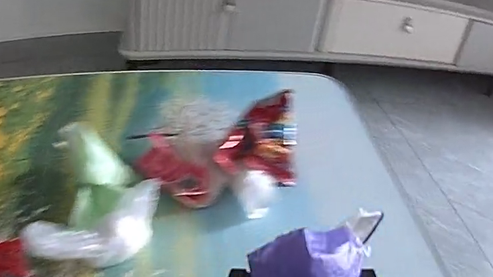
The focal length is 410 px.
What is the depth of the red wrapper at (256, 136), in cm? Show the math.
Physical size ≈ 5.8 cm
Edge pixels: (225, 136), (296, 137)
Size in pixels = √((296 − 225)² + (137 − 136)²) = 71 px
Depth = focal length × physical size ÷ size in pixels = 410 × 5.8 ÷ 71 = 33.5 cm
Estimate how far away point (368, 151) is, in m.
0.42
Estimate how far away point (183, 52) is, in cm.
120.6
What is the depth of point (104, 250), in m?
0.25
